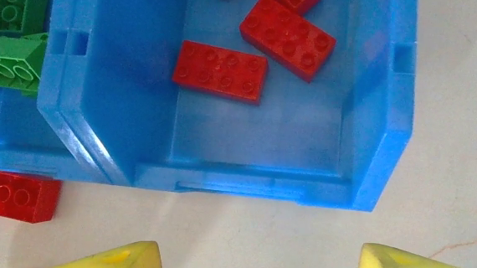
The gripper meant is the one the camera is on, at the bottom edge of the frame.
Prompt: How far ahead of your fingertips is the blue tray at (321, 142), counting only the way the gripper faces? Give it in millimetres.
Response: Around 144 millimetres

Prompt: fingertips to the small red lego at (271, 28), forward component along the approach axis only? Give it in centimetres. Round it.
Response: Around 17 centimetres

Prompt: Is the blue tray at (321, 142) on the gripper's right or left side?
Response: Right

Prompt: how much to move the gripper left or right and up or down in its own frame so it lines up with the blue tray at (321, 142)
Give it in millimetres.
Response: Right: 45 millimetres / down: 36 millimetres

